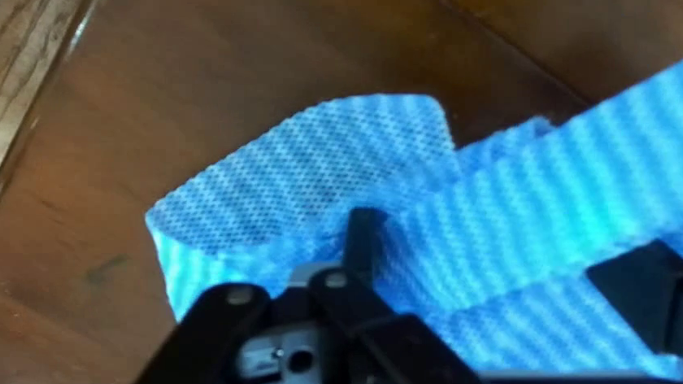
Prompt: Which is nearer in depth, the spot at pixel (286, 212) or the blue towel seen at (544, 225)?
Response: blue towel seen at (544, 225)

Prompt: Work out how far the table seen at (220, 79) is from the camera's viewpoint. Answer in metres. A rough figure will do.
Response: 0.15

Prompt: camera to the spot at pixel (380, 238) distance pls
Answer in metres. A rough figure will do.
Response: 0.15

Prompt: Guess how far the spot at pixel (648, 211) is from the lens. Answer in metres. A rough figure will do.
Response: 0.12

